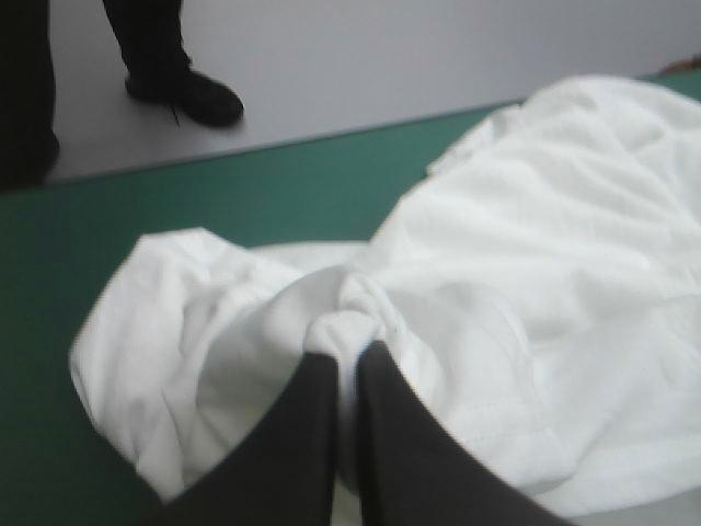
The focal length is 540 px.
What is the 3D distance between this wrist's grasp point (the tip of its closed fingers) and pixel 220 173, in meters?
0.216

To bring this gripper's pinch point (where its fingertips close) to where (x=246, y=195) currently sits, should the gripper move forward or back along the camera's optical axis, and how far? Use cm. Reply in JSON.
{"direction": "forward", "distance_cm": 18.7}

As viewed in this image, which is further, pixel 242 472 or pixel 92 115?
pixel 92 115

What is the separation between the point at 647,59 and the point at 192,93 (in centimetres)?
91.3

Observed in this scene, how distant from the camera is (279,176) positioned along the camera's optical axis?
314 millimetres

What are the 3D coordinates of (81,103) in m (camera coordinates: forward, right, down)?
(1.016, -0.492, -0.246)

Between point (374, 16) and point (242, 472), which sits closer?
point (242, 472)

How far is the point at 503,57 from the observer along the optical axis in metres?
1.096

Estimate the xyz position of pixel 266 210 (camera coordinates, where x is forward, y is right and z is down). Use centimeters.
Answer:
(30.4, -4.5, -1.4)

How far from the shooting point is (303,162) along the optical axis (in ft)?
1.045

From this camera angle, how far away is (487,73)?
107.6 centimetres

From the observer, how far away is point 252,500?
2.47 inches

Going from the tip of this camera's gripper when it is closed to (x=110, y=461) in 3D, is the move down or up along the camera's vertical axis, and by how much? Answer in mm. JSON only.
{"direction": "down", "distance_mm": 70}

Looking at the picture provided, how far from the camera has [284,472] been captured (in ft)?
0.227

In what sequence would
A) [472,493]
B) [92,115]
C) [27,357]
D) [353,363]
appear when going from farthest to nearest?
[92,115] → [27,357] → [353,363] → [472,493]

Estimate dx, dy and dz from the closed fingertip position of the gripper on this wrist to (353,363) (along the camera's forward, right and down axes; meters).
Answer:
(-0.015, 0.000, -0.007)

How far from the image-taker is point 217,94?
99.8 cm

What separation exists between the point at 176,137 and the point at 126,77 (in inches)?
7.07

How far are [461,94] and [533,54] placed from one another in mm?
191

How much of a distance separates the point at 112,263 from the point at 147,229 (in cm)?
2.5

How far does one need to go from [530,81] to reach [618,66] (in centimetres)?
19.4

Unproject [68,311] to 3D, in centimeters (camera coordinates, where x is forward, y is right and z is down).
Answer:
(27.3, -13.9, 3.8)

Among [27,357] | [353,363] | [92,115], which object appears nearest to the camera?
[353,363]

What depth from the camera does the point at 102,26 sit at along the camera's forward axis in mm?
1096

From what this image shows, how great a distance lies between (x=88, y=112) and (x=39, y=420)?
887 mm

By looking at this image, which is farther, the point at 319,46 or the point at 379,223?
the point at 319,46

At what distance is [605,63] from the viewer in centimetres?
110.9
